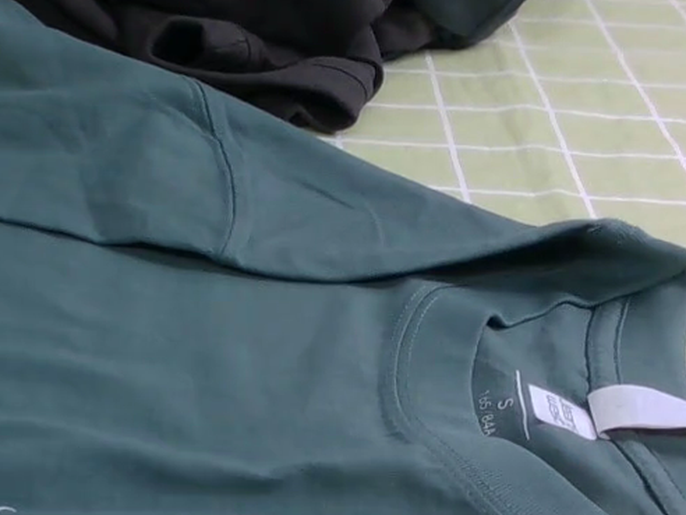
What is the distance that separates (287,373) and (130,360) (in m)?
0.05

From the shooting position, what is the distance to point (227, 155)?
507 mm

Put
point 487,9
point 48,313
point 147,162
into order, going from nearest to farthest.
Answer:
1. point 48,313
2. point 147,162
3. point 487,9

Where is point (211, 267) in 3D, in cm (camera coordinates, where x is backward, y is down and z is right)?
(-45.5, 0.3, -4.7)

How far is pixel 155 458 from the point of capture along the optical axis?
0.36 meters

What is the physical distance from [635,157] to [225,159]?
18.1 cm

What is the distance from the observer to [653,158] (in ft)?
1.85

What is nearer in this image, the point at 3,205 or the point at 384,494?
the point at 384,494

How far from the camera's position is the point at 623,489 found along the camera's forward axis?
370mm

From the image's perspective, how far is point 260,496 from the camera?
35.4cm

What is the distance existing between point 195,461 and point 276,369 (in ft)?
0.19

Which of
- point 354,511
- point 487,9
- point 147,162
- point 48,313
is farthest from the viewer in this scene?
point 487,9

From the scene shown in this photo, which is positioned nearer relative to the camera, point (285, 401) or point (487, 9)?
point (285, 401)

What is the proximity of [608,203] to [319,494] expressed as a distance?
0.728 feet

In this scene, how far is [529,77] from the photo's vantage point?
0.63m

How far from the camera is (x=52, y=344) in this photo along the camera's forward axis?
0.41 meters

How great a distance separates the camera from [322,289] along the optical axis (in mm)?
450

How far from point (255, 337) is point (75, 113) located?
151 millimetres

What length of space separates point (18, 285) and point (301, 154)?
138 mm

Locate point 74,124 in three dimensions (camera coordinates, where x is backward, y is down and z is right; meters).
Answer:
(-0.512, -0.054, -0.109)

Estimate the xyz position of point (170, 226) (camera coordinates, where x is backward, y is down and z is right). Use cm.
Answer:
(-46.6, -1.2, -6.4)

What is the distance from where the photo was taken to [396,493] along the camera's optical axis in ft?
1.17
